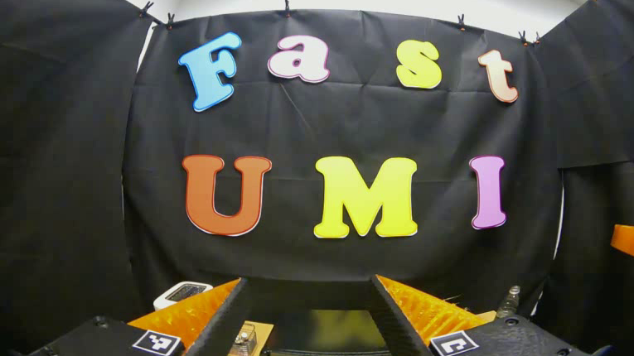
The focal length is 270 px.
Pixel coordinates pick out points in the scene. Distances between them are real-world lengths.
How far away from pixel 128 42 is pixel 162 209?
720 mm

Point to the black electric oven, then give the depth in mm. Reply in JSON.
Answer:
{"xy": [331, 353], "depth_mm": 362}

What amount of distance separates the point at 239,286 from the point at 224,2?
1434 mm

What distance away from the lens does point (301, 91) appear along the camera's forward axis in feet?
2.65

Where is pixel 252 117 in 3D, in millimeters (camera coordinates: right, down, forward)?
(-207, -220, 809)

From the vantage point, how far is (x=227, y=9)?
3.096ft

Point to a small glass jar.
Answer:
(244, 341)

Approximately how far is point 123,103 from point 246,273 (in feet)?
2.57

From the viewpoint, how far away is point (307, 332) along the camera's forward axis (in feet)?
1.44

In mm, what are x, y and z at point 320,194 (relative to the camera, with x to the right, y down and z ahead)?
(10, 55, 784)

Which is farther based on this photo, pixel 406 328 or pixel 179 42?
pixel 179 42

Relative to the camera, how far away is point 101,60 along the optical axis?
58.3 cm

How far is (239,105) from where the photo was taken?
2.663ft

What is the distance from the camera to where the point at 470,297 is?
75.1cm

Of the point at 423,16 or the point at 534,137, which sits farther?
the point at 423,16

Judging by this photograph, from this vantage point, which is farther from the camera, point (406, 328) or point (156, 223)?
point (156, 223)

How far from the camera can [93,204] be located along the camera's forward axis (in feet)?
2.02

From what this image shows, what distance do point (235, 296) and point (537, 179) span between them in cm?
102.0

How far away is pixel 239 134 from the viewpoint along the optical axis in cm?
80.5
